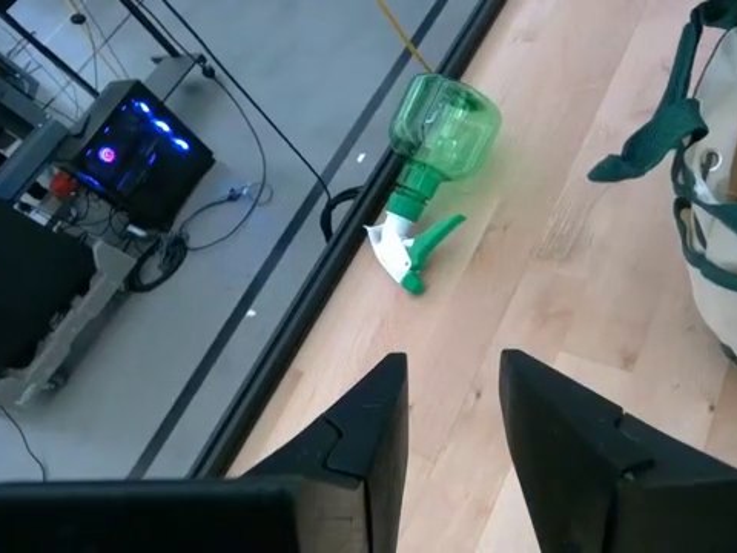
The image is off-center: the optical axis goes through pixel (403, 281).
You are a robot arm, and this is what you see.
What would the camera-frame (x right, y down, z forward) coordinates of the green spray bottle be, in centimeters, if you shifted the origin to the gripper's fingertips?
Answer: (2.5, -14.3, 29.4)
